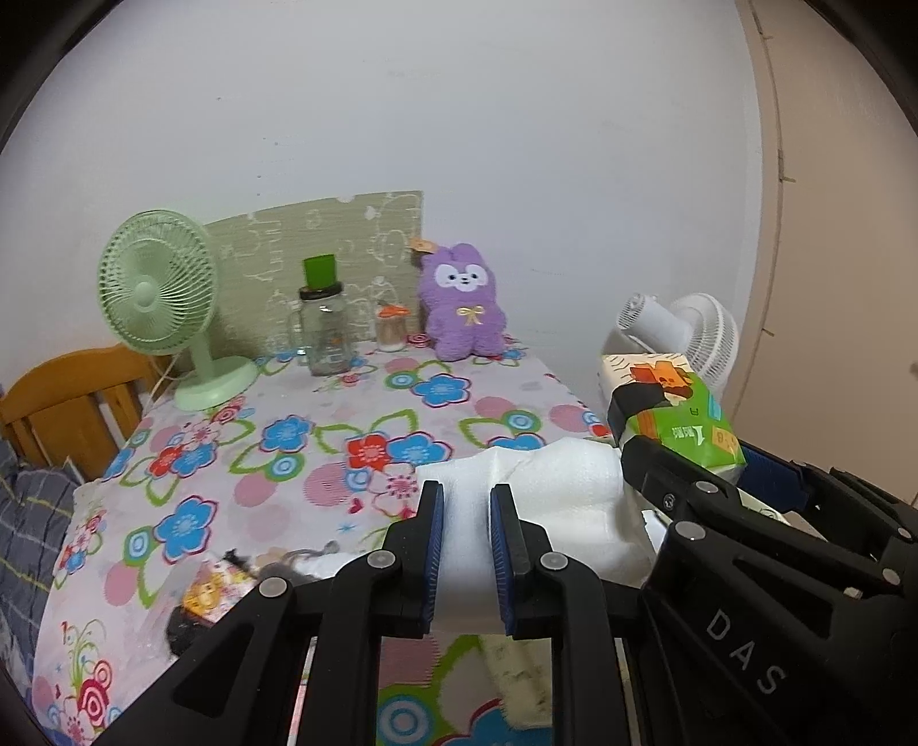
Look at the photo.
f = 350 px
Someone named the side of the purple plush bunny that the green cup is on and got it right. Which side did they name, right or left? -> Left
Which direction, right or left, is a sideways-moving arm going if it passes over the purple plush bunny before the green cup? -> Left
